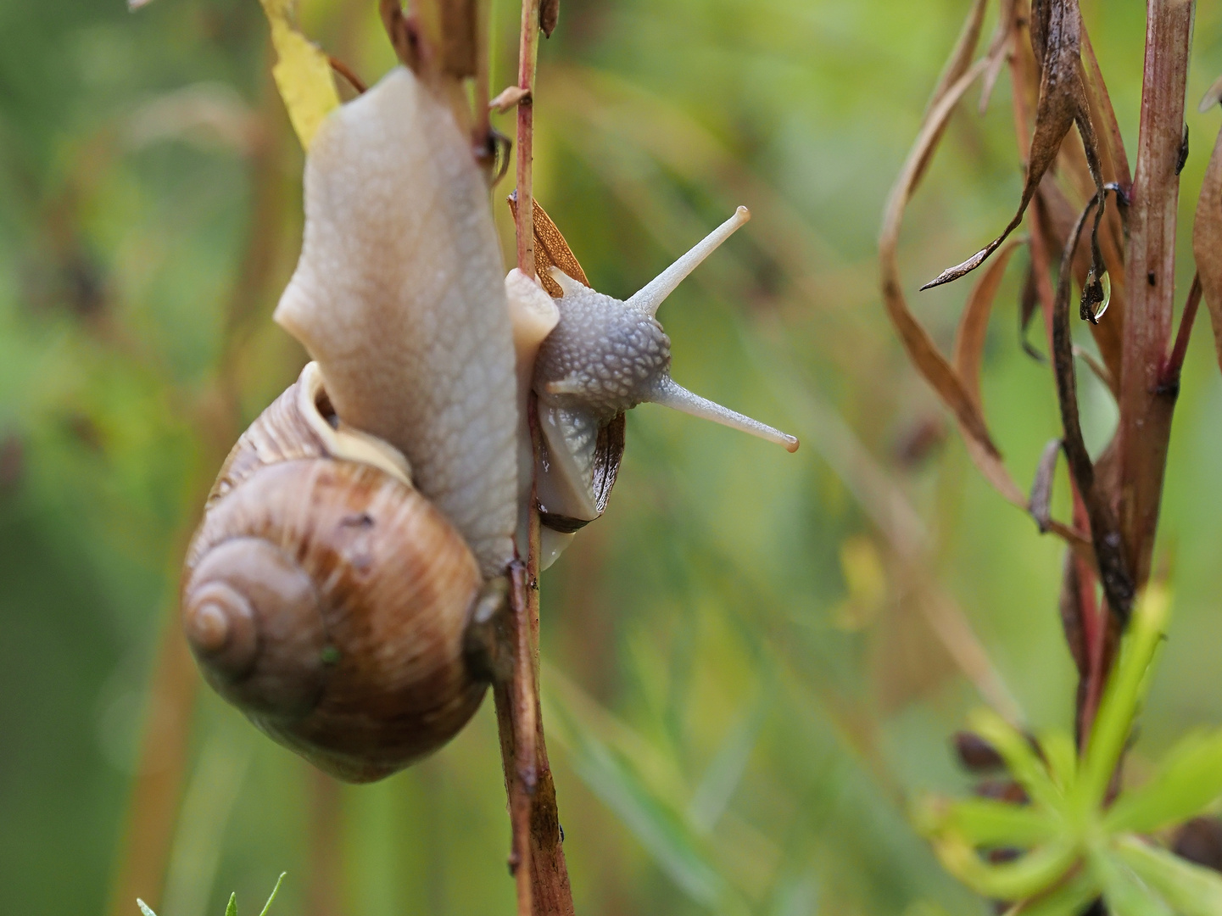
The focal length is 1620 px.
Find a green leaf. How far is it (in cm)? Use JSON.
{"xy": [1124, 695], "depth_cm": 15.0}
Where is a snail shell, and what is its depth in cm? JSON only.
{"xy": [332, 594], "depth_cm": 15.6}
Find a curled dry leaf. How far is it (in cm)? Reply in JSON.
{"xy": [979, 323], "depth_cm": 18.2}
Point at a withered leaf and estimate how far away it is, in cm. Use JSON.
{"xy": [919, 335], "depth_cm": 17.3}
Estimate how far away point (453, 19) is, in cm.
13.9
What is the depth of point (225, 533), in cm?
16.2
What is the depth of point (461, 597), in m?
0.155
